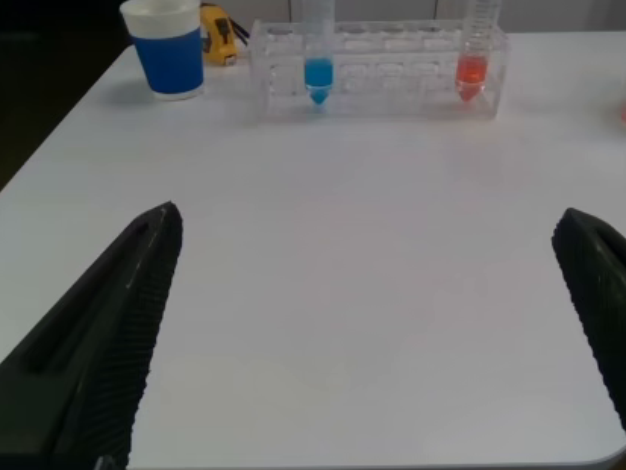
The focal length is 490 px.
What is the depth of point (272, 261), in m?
0.330
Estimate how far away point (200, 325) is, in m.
0.289
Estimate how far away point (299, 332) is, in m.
0.283
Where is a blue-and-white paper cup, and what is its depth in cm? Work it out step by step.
Location: (159, 14)
Endpoints: (136, 47), (201, 44)
Apparent size = sqrt((201 - 136)^2 + (47 - 44)^2) = 65 px
True size: about 6.4 cm
Depth = focal length * true size / apparent size = 490 * 6.4 / 65 = 48.2 cm
